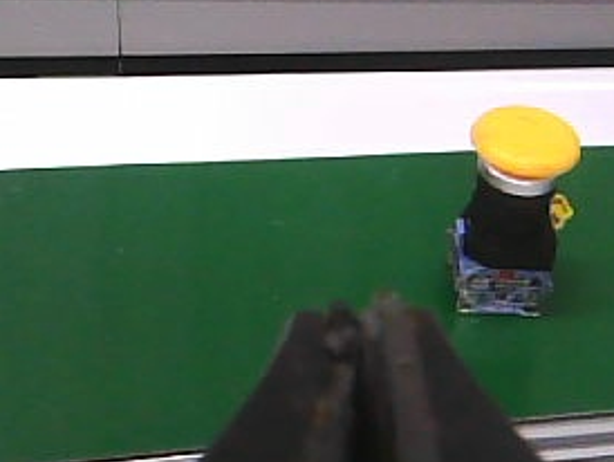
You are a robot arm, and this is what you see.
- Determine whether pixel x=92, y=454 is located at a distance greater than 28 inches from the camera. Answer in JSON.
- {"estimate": false}
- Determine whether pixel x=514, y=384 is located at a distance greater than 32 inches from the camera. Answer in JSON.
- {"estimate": false}
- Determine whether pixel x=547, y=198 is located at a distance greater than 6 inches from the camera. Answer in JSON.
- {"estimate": true}
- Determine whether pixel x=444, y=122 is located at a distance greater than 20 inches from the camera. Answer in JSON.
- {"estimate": true}
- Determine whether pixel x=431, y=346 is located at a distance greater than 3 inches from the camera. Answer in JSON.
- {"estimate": true}
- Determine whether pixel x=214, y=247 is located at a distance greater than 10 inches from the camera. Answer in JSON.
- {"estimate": true}
